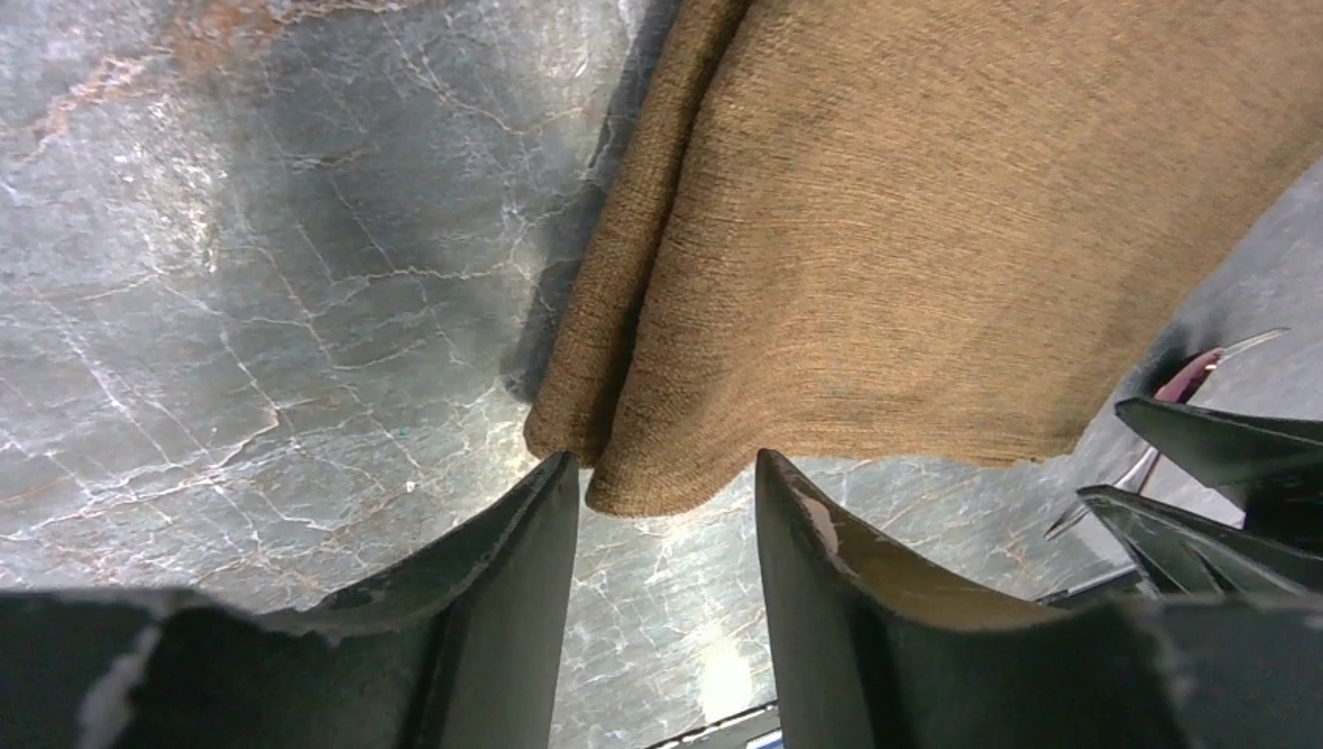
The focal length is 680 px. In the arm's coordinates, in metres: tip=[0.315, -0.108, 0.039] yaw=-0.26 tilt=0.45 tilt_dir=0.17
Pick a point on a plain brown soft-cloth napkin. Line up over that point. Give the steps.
Plain brown soft-cloth napkin: at (939, 186)
Where the gripper would land: (654, 444)
Offset right in the image ≈ 0.087 m
Offset up in the image ≈ 0.038 m
Image right, in the arm's axes = (cos(yaw), sin(yaw)) = (cos(-0.26), sin(-0.26)) = (0.966, -0.257)
Image up, in the arm's axes = (-sin(yaw), cos(yaw)) = (0.257, 0.966)
Move = offset right · image right + offset up · image up = 0.087 · (0.966, -0.257) + 0.038 · (0.257, 0.966) = (0.094, 0.014) m
New position = tip + move = (0.315, -0.108) + (0.094, 0.014) = (0.409, -0.094) m
Length of the move = √(0.094² + 0.014²) = 0.095 m
Lined up to begin with (within 0.02 m)? 0.095 ≥ 0.02, so no
